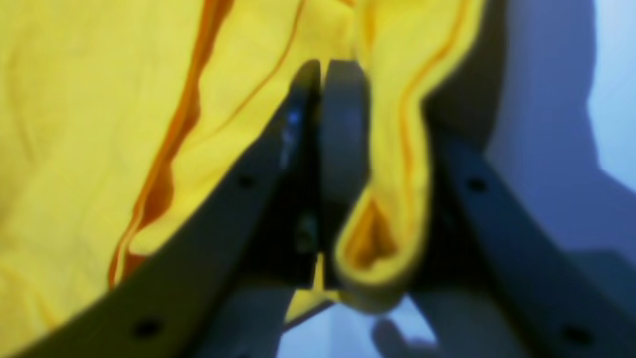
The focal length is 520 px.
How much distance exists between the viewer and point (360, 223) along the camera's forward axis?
3.63 inches

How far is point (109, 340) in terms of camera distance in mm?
59

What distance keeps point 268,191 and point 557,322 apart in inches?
1.75

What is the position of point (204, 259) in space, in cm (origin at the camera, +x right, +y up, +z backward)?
(-1.5, -1.0, -7.1)

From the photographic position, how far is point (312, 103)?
0.335ft

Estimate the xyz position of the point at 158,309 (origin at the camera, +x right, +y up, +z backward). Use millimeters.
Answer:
(-18, -15, -63)

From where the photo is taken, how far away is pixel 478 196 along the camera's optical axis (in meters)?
0.078

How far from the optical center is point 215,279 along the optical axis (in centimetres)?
6.7

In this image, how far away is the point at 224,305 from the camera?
65mm

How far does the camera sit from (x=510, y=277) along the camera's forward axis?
64 mm

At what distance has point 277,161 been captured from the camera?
3.45 inches

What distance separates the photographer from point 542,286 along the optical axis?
0.063 m

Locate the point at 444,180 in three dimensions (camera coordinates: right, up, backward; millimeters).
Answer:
(21, 0, -83)
